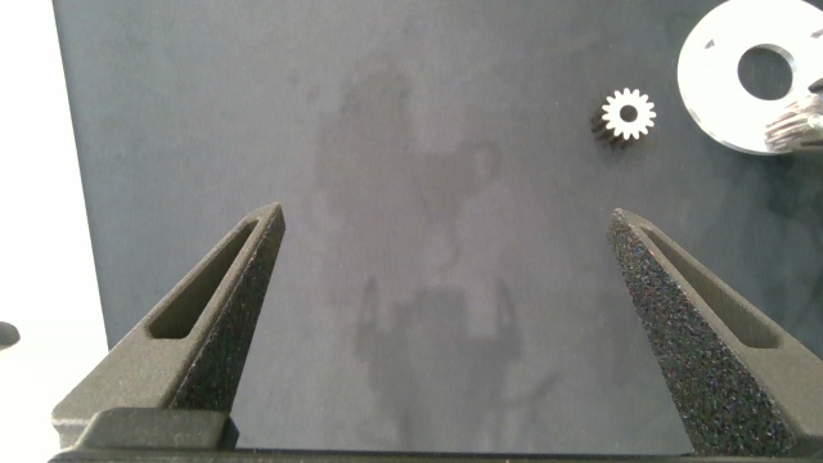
Input: Planning a pinch grasp on the silver planetary gear @ 621,122: how wide is it, in centimeters?
Output: 4.2 centimetres.
Input: For this image, determine the depth of the silver planetary gear @ 621,122. Give it in centimeters.
Output: 33.0 centimetres.
